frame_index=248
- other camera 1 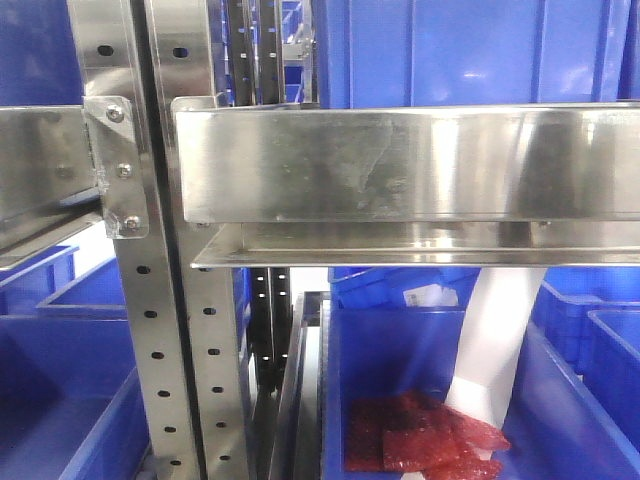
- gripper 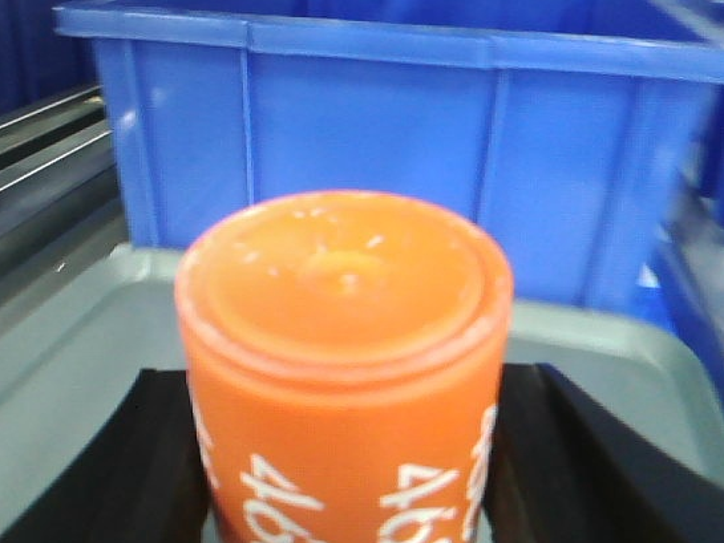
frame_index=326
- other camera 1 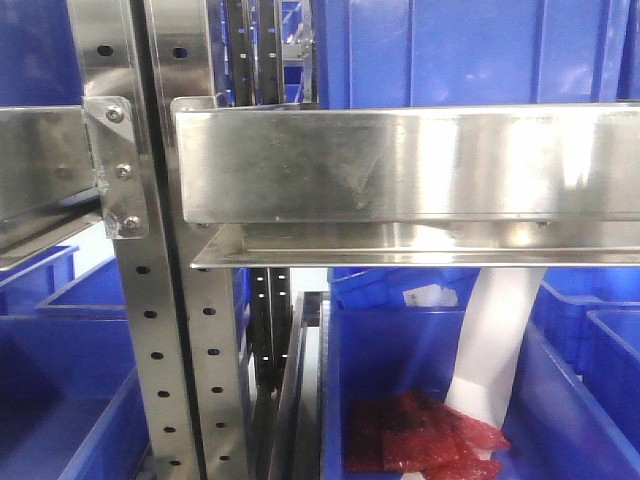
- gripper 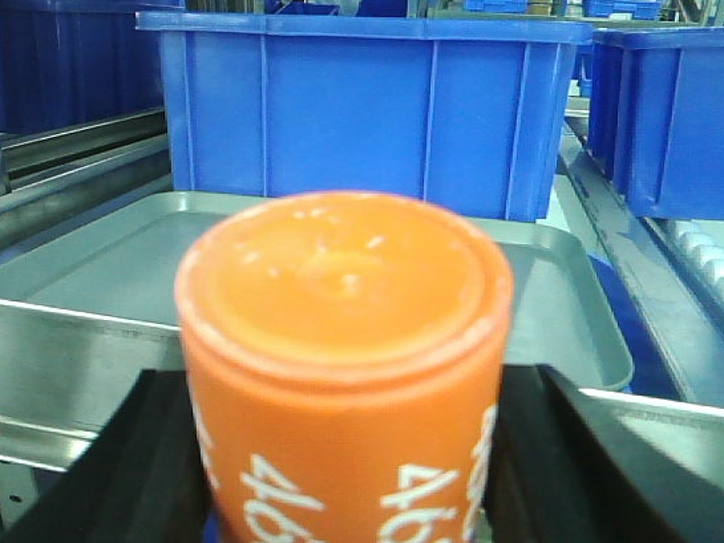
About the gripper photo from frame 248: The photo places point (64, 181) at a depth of 0.513 metres.
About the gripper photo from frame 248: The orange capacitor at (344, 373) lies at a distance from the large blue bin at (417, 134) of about 0.297 metres.
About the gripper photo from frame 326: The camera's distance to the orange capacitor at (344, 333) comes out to 0.081 metres.
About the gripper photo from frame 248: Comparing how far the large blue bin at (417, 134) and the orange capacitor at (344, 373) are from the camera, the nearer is the orange capacitor.
